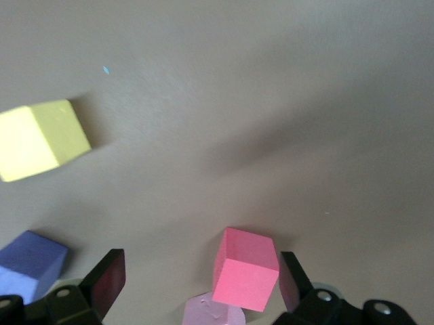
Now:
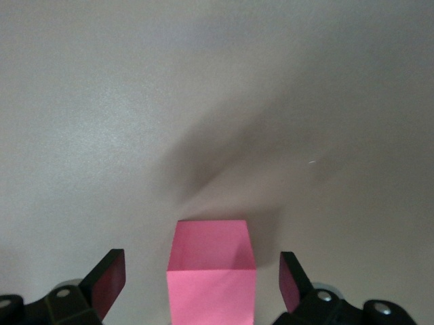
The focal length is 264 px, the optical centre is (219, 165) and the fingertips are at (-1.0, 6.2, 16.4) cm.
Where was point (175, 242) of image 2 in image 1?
[227, 240]
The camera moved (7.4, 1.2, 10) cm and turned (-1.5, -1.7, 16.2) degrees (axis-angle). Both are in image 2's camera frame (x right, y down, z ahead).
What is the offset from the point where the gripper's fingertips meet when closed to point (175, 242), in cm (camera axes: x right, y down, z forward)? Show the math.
In image 1: (227, 240)
Lens distortion: small
With the camera's turn undone = (227, 240) rotated by (1.5, 1.7, -16.2) degrees = (254, 227)
Parallax in x = 254 - 175 = 79 px
Pixels from centre = 254 - 219 = 35 px
Depth = (focal length × move right - pixels from centre × move ahead) / parallax = (264 × 7.4 - 35 × 10) / 79 = (1953.6 - 350) / 79 = 1603.6 / 79 = 20.3 cm
Right of the camera = (x - centre x) × depth / focal length = (175 - 219) × 20.3 / 264 = -3.4 cm
Down from the camera = (y - centre y) × depth / focal length = (242 - 165) × 20.3 / 264 = 5.9 cm
From the fingertips = (right, down, depth) - fingertips = (-3.4, 5.9, 20.3) - (-1.0, 6.2, 16.4) = (-2.4, -0.3, 3.9) cm
Between the fingers? no
